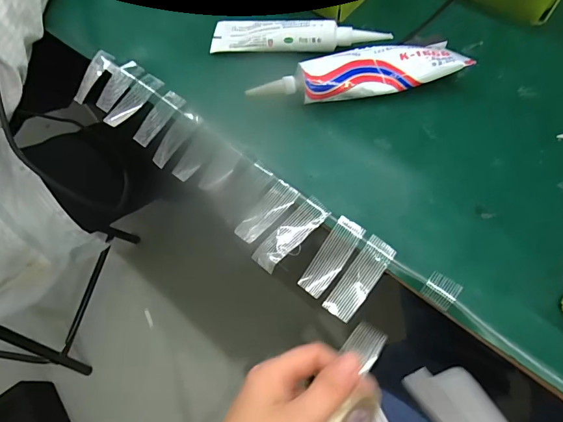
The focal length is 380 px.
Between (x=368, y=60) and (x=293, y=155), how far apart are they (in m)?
0.096

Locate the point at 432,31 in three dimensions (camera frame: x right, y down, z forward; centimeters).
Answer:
(13.4, -16.0, 33.8)

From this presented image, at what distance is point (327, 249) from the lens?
26.6 centimetres

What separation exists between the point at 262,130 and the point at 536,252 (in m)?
0.214

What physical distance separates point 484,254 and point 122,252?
102.4cm

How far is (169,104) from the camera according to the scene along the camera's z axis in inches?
12.78

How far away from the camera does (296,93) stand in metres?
0.304

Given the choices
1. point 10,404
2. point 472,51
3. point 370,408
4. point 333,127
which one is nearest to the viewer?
point 370,408

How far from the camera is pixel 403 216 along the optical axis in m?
0.268

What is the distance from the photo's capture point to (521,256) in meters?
0.254

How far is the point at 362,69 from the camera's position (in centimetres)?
30.0

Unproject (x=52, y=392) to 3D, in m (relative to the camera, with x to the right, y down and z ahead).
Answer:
(-0.527, 0.417, 0.874)

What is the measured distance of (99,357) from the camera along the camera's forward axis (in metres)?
0.981

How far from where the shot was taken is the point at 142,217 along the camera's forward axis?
108.0 cm

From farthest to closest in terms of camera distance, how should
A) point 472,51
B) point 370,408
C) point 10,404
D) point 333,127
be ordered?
point 10,404 → point 472,51 → point 333,127 → point 370,408

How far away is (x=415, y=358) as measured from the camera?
44.8 cm

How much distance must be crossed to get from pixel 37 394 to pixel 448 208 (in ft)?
3.135

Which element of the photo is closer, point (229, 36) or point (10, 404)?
point (229, 36)

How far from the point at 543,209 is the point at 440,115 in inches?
3.99

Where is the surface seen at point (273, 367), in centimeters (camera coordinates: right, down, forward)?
(-0.5, 9.2, 22.4)

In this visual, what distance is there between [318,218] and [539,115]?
198 millimetres

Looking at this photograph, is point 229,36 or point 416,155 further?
point 229,36
